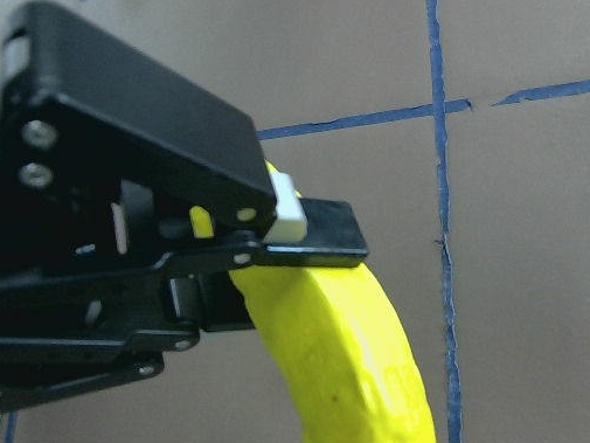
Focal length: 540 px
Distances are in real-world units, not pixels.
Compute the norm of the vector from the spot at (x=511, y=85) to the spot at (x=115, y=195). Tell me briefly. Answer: roughly 35.9 cm
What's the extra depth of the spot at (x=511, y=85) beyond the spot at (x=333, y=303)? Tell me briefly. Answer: 24.9 cm.
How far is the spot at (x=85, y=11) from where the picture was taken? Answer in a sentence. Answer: I'd estimate 62.7 cm.
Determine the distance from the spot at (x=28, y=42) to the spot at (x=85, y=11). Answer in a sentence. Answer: They're about 58.5 cm apart.
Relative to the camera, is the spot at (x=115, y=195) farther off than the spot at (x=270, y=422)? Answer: No.
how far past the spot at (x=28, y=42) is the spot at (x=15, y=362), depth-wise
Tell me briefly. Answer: 4.4 cm.
